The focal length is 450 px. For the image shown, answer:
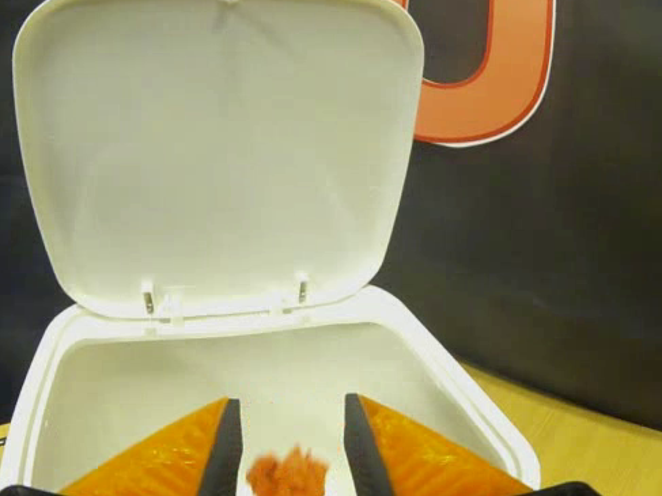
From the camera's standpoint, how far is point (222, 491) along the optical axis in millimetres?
93

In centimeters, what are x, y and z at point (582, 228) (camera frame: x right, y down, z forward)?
(25.5, -1.6, 38.7)

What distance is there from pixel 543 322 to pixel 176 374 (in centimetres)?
40.1

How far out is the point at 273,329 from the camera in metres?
0.250

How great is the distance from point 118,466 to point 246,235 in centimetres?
15.2

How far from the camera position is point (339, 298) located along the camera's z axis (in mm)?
273

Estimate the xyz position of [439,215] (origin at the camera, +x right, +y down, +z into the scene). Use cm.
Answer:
(12.6, -4.1, 48.8)

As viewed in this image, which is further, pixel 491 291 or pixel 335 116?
pixel 491 291

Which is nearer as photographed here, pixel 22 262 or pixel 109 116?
pixel 109 116

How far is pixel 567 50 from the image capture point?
0.330 meters

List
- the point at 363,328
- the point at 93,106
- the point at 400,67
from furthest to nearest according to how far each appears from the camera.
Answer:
the point at 363,328, the point at 400,67, the point at 93,106

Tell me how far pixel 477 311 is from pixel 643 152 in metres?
0.287

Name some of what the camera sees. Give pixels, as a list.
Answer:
- crumpled paper [288, 485]

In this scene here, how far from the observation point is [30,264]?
77.9 centimetres

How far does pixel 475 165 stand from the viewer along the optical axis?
0.437 metres

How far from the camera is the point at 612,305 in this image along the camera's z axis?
1.285 ft

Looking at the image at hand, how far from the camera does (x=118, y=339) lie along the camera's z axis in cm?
21.5

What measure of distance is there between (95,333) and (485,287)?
16.35 inches
